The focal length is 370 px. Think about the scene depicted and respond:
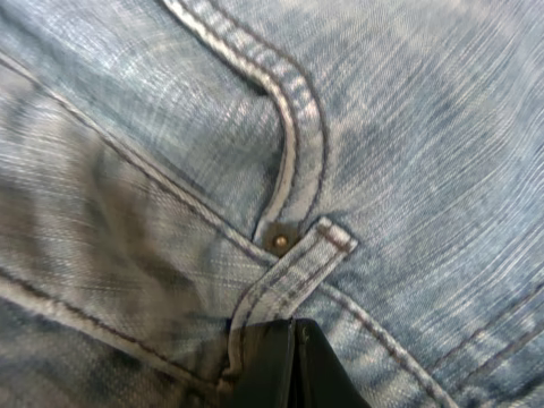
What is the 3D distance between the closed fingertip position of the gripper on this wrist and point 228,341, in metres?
0.021

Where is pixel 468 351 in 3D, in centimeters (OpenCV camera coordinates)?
(6.3, 4.7, 11.2)

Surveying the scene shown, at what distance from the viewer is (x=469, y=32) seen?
10.7cm

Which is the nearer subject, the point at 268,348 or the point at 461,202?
the point at 268,348

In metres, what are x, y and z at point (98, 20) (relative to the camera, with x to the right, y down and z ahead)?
(-0.046, -0.049, 0.101)

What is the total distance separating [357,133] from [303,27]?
34mm

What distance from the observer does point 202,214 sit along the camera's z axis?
0.104 m

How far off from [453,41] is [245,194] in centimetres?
7.8

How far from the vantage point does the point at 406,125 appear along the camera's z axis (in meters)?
0.107

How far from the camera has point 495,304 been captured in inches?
4.37

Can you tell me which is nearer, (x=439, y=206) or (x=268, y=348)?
(x=268, y=348)

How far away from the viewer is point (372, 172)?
0.350 feet

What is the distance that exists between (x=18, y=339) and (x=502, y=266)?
0.467ft

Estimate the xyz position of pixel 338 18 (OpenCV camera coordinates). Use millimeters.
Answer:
(19, -53, 105)

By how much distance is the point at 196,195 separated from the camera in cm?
10.4

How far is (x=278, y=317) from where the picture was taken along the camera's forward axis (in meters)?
0.105

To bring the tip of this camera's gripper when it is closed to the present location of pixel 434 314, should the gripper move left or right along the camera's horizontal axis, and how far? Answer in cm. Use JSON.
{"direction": "right", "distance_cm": 4.4}

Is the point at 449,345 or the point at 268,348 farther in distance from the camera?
the point at 449,345

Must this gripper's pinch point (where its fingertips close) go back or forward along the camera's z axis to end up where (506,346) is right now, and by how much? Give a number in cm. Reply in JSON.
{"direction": "forward", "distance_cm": 1.8}

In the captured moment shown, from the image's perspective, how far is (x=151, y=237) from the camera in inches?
4.12

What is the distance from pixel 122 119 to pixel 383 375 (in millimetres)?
107

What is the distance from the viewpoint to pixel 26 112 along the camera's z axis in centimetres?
10.2

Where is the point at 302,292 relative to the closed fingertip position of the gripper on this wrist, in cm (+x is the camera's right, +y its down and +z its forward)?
(0.3, -0.9, 1.0)

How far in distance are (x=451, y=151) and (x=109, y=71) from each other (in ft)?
0.329

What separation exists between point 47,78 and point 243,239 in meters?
0.068
